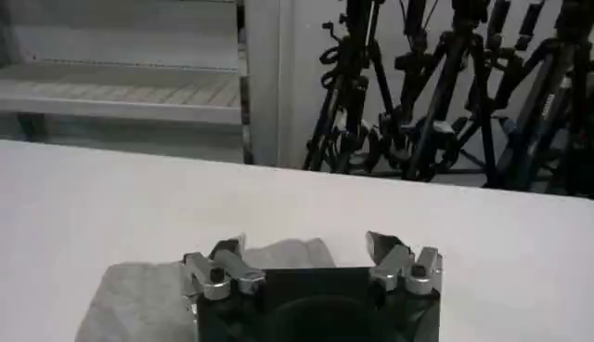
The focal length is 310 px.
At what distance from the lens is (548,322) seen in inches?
8.45

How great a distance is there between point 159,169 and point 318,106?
90.4 cm

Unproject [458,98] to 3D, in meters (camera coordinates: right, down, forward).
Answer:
(0.570, -0.284, 1.100)

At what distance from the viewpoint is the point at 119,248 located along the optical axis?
0.845ft

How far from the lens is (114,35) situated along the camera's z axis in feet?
3.422

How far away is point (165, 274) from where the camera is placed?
9.28 inches

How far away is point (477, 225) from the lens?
0.990 feet

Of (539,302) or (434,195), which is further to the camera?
(434,195)

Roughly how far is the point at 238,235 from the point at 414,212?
178mm

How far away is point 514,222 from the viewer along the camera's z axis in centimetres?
30.7

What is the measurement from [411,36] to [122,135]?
1.049 metres

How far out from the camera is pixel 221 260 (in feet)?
0.541

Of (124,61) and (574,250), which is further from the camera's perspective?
(124,61)

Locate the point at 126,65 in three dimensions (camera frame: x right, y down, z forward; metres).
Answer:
(-0.622, -0.397, 1.089)

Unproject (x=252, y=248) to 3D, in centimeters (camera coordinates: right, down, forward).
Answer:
(-4.1, 6.1, 26.3)

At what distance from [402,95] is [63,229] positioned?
0.780 m

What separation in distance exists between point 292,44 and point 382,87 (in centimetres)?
42.1

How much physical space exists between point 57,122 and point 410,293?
142.0 cm

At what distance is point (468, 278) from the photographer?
0.244 metres

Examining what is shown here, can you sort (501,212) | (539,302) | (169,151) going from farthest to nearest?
(169,151)
(501,212)
(539,302)

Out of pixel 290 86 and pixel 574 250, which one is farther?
pixel 290 86

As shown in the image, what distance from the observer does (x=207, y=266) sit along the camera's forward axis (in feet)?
0.518

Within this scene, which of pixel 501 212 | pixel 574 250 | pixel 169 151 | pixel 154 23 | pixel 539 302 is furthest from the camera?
pixel 169 151
